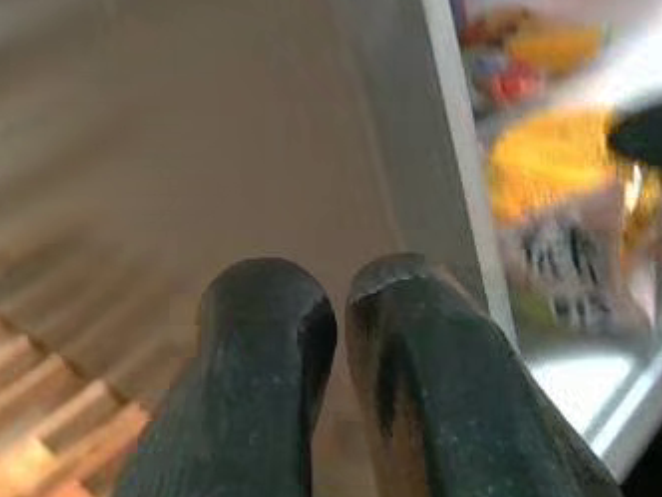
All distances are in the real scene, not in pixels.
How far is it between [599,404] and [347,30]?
0.169m

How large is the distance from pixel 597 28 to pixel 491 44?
0.205 feet

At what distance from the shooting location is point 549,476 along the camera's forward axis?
64 mm

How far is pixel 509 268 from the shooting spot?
0.921 ft

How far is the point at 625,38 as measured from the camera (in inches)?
18.33

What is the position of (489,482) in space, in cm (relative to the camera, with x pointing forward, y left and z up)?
(6.3, -1.2, -1.7)

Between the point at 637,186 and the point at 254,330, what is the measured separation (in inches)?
8.93

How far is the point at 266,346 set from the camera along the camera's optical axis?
0.250 feet

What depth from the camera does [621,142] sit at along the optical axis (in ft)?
0.892

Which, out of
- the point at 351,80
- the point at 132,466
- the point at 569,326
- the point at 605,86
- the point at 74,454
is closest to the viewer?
the point at 132,466

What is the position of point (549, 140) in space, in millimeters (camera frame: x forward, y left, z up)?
(321, -85, 42)

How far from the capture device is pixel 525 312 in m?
0.289

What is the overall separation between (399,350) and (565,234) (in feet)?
0.672

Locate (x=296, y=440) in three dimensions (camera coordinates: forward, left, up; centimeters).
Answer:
(6.6, 0.3, -1.5)

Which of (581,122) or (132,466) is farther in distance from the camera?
(581,122)

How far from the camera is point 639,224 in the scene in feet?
0.904

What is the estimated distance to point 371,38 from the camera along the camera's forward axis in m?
0.152

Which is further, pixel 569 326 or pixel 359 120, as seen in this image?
pixel 569 326

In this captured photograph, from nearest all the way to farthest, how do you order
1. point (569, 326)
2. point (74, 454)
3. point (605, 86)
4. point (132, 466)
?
1. point (132, 466)
2. point (569, 326)
3. point (74, 454)
4. point (605, 86)

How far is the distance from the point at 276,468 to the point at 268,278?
3.1 centimetres

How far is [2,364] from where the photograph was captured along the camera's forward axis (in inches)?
17.68

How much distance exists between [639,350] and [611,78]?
0.205 meters
